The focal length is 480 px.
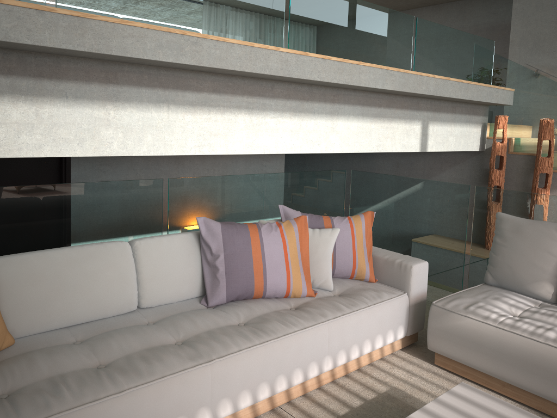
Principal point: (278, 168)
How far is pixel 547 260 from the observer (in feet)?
9.94

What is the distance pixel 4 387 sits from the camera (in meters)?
1.85

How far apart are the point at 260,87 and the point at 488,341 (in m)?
2.26

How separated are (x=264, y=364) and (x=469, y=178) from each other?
481 cm

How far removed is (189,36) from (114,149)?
832 mm

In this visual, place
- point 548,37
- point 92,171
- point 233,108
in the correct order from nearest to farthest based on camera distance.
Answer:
point 233,108 < point 92,171 < point 548,37

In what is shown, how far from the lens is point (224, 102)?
345 centimetres

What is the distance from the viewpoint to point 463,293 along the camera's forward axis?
10.2ft

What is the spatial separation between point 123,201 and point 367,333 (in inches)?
77.3

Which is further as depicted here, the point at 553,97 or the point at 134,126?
the point at 553,97

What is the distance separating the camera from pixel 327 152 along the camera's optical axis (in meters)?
4.20

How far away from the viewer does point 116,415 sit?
1.81m

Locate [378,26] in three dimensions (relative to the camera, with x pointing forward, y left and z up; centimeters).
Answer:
(436, -91, 128)

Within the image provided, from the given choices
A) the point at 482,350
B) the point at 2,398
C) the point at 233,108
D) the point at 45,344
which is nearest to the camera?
the point at 2,398

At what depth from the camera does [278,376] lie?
7.72 feet

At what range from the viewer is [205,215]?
13.2ft

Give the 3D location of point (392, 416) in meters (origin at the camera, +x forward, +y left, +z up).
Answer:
(2.41, -0.57, -1.24)

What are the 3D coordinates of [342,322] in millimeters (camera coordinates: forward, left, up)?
(2650, -352, -848)

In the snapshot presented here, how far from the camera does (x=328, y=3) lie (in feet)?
12.9

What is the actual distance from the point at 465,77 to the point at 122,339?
466 centimetres

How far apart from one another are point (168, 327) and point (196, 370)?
1.39 feet

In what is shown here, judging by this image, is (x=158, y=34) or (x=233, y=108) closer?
(x=158, y=34)

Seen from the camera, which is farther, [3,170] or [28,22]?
[3,170]
